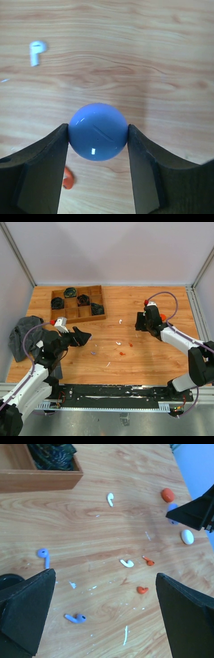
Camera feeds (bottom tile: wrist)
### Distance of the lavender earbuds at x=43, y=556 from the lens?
Close to 267 mm.

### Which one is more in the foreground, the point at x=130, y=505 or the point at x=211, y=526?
The point at x=211, y=526 is the nearer one.

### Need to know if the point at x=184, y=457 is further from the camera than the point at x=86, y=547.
yes

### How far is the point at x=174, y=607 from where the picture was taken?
Depth: 104 mm.

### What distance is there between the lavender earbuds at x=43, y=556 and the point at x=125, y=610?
It comes to 186 mm.

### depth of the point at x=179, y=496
I'd say 658 mm.

